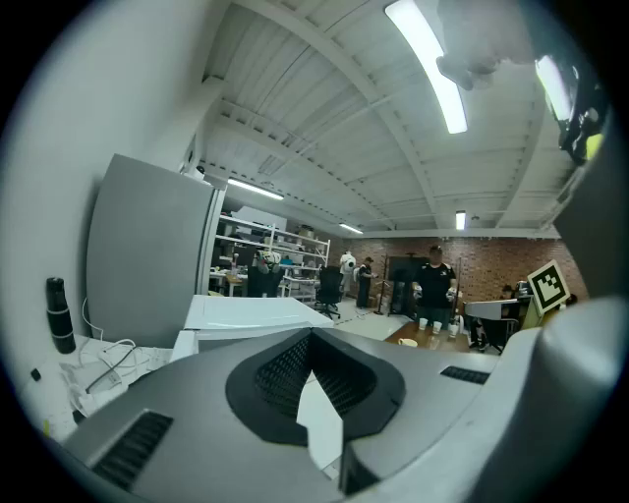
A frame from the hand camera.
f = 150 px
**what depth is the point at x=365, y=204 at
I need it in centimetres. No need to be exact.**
~356 cm

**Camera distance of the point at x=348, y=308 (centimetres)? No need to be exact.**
~410 cm

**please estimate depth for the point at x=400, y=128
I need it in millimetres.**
~1284 mm

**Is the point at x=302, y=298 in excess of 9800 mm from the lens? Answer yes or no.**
no

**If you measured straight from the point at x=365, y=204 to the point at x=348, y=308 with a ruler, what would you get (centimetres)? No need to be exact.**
~292 cm

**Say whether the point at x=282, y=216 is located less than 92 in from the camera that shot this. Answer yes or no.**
no

